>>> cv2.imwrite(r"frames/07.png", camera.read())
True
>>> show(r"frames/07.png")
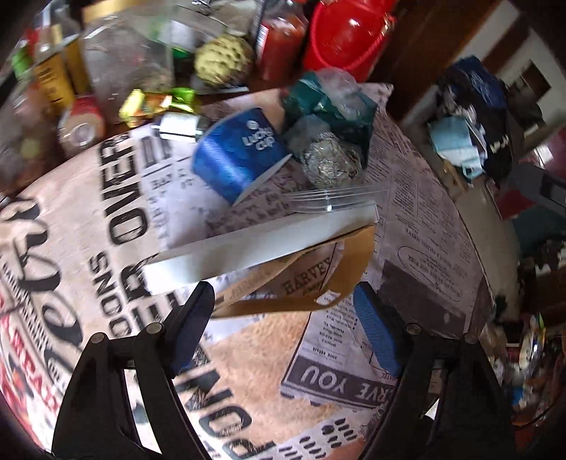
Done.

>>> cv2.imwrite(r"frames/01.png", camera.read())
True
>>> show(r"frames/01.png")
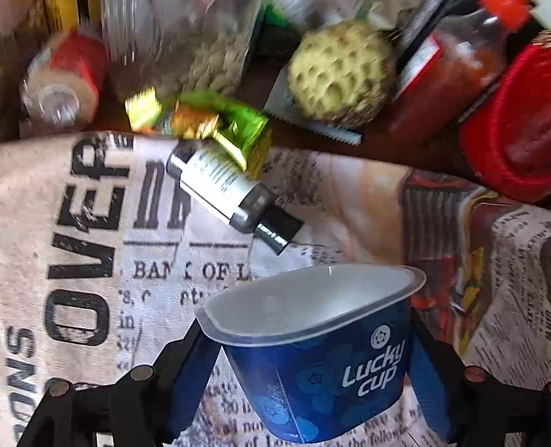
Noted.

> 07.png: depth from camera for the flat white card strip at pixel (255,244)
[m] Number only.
0.123
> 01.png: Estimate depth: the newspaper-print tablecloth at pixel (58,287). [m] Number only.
0.128
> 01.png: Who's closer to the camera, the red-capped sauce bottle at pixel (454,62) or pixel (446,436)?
pixel (446,436)
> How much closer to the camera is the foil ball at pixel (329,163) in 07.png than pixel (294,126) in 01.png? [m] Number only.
0.048
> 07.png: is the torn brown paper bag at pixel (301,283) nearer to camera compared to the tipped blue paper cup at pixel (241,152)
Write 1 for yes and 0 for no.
0
